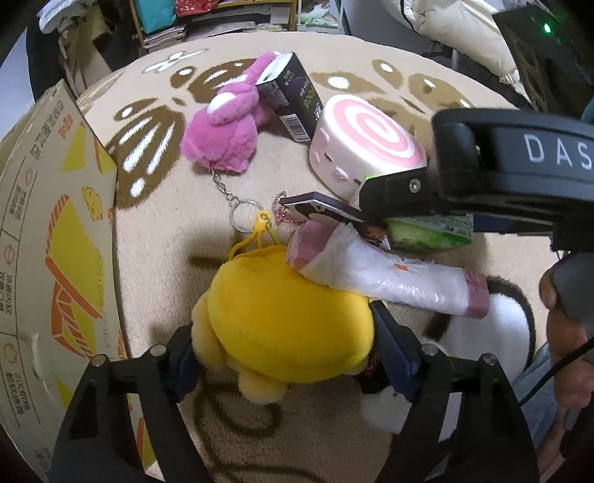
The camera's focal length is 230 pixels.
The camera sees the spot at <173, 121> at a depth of 18.2 centimetres.
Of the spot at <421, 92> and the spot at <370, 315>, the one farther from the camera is the spot at <421, 92>.
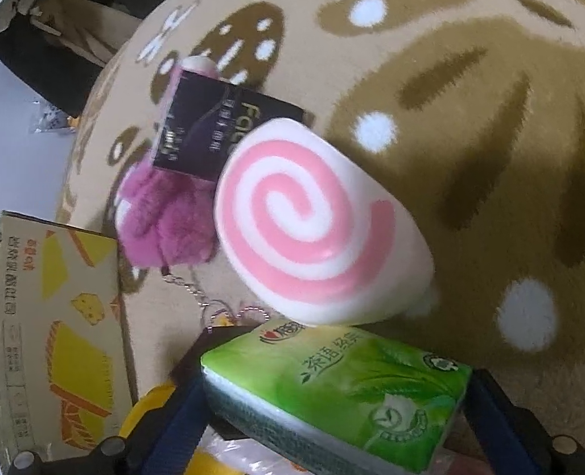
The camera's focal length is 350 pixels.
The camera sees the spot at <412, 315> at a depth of 13.1 centimetres.
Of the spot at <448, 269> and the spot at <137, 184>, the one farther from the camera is the spot at <137, 184>.
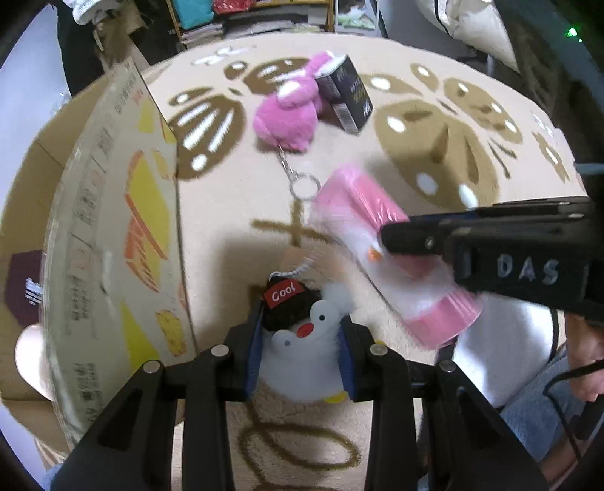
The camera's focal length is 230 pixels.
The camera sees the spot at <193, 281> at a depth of 16.1 centimetres.
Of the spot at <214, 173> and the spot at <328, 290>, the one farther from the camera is the spot at <214, 173>.
